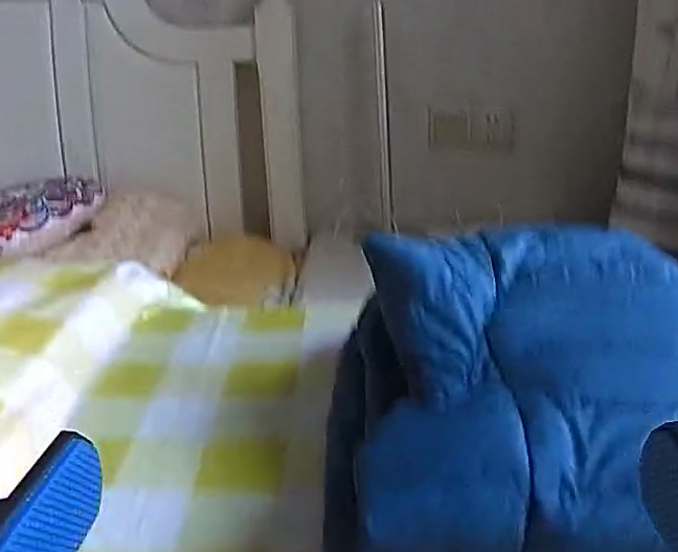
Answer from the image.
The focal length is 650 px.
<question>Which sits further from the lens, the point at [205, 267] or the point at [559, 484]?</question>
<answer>point at [205, 267]</answer>
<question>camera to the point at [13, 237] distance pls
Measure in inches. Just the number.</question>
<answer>38.3</answer>
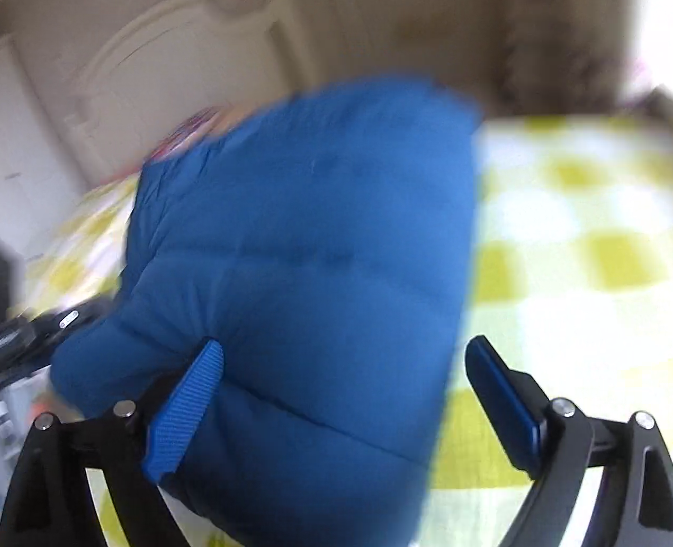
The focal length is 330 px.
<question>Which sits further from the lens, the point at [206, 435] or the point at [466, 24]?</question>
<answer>point at [466, 24]</answer>
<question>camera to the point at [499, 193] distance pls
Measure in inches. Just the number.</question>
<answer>11.3</answer>
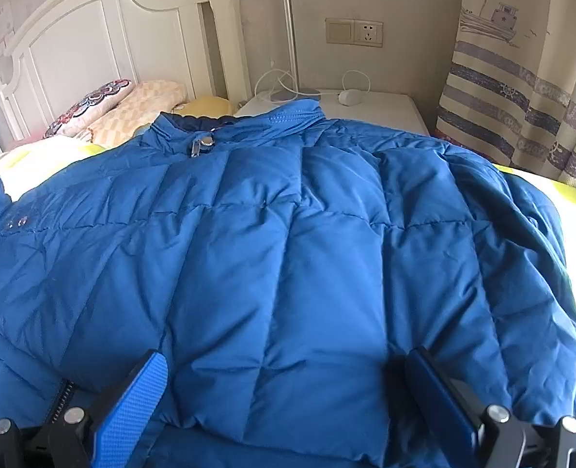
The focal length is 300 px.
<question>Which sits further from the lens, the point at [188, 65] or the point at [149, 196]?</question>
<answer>point at [188, 65]</answer>
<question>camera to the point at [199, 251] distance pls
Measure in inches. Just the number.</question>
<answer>5.8</answer>
